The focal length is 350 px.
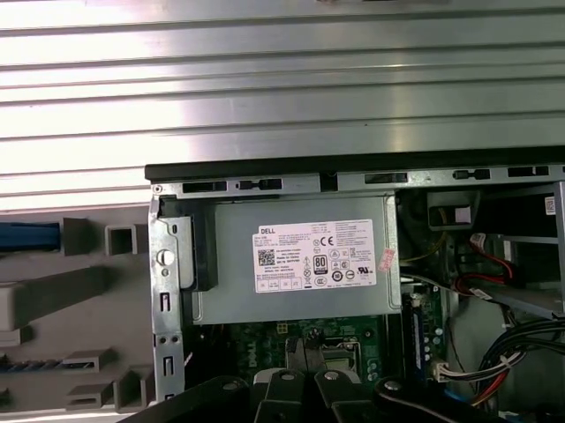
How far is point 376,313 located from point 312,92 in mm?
259

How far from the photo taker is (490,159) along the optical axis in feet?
0.708

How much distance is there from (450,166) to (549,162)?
0.209ft

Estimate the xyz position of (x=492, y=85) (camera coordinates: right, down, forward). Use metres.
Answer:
(0.236, -0.147, 0.390)

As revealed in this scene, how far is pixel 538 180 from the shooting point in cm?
21.9

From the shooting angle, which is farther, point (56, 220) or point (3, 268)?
point (3, 268)

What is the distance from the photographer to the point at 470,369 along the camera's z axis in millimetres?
368

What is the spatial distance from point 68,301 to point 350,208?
0.850ft

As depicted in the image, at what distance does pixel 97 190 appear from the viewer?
0.378 m

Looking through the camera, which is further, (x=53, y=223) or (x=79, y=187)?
(x=79, y=187)

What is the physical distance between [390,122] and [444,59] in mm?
95

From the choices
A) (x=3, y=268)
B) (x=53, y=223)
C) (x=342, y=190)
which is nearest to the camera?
(x=342, y=190)

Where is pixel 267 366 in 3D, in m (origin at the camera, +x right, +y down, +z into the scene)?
(-0.015, 0.152, 0.351)

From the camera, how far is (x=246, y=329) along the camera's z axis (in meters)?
0.357

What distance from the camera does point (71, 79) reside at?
14.96 inches

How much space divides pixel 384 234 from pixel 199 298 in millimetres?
124

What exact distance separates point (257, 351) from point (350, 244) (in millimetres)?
194

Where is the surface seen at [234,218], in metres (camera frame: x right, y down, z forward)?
(-0.031, 0.002, 0.221)

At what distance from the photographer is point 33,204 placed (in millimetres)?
376

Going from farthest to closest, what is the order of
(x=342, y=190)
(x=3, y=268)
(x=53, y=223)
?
(x=3, y=268)
(x=53, y=223)
(x=342, y=190)

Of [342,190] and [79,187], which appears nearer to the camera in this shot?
[342,190]

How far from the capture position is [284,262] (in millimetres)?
221

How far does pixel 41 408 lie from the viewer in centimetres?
36.1
